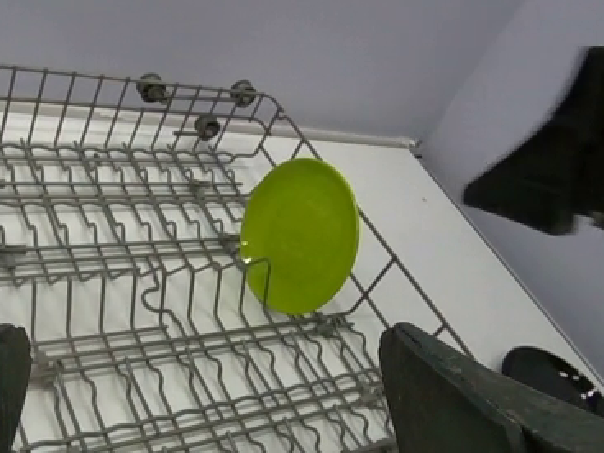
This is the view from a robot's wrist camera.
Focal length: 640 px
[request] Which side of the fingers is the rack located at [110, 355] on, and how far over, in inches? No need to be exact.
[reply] left by 4 inches
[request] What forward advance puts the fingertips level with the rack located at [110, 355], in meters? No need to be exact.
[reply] roughly 0.19 meters
